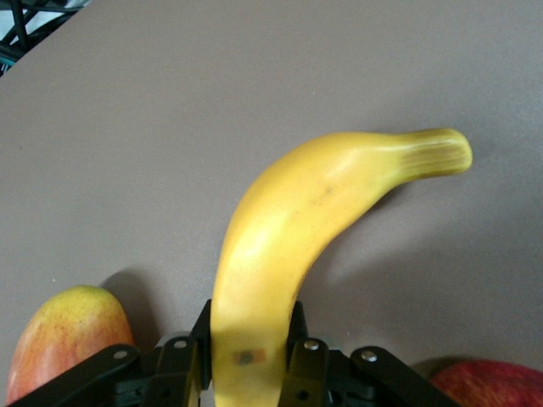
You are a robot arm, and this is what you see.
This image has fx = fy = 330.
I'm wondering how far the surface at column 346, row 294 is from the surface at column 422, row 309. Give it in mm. Around 35 millimeters, point to point.
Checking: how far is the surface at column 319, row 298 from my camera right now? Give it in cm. About 16.6 centimeters from the camera.
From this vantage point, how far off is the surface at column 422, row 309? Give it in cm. Approximately 15.3 centimeters.
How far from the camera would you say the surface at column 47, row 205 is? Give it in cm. Its depth is about 21.7 centimeters.
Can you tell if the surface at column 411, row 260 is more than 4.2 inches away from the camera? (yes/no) yes
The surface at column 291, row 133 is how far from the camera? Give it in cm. About 17.3 centimeters from the camera.
